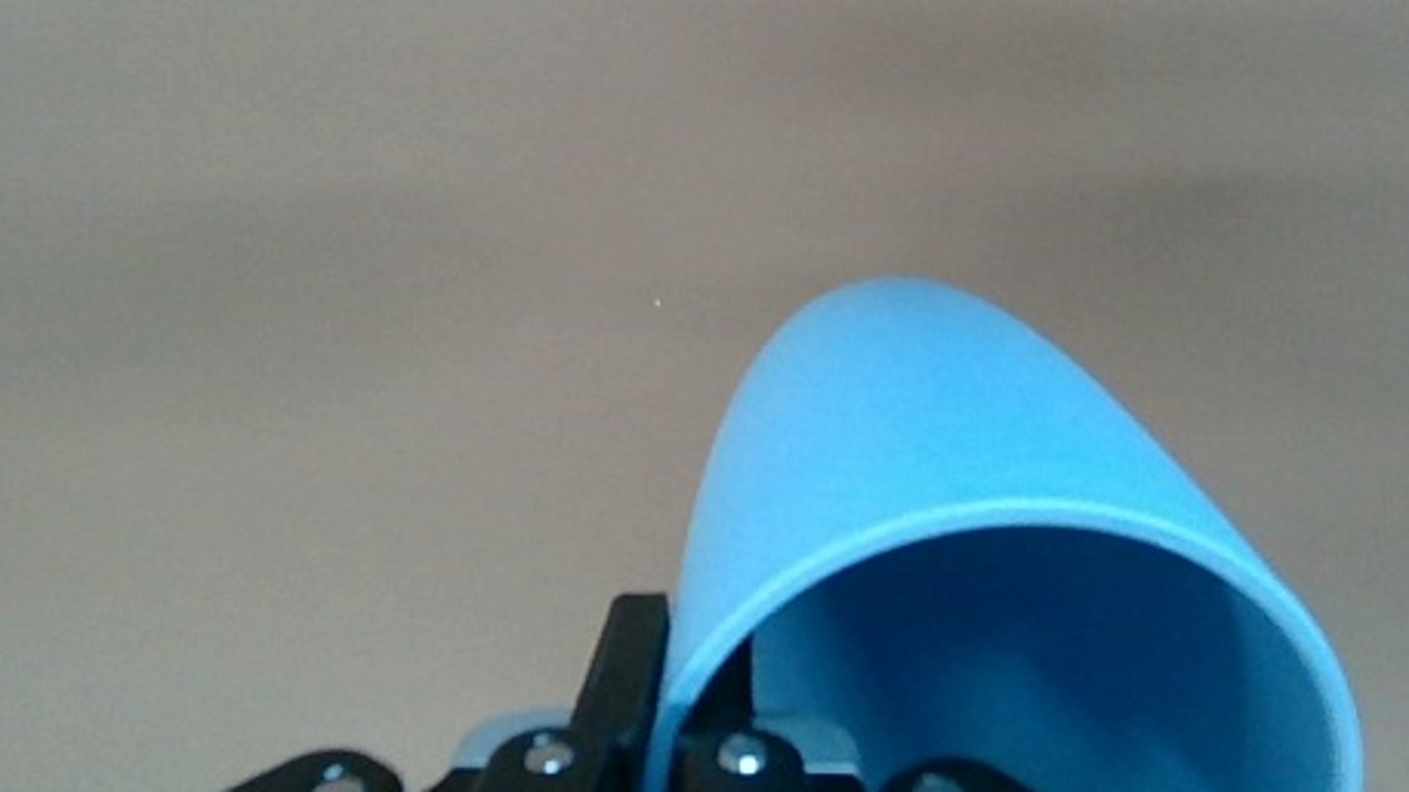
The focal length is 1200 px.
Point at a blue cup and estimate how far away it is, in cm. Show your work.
Pixel: (917, 476)
Edge pixels: (677, 595), (1308, 617)
Span in the image = √((1308 − 677)² + (617 − 595)²) = 631 px
Actual span ≈ 6.9 cm
Distance from the camera = focal length × actual span ÷ span in the image = 1200 × 6.9 ÷ 631 = 13.1 cm
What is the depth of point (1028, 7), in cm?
41.3
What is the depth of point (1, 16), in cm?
40.8
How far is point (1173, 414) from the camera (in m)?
0.471
